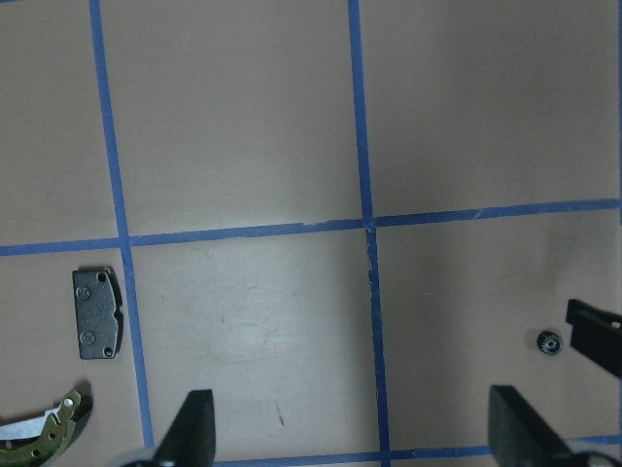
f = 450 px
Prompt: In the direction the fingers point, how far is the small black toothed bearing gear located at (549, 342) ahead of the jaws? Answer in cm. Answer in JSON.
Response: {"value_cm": 27.5}

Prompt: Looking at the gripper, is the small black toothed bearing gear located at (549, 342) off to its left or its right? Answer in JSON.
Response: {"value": "right"}

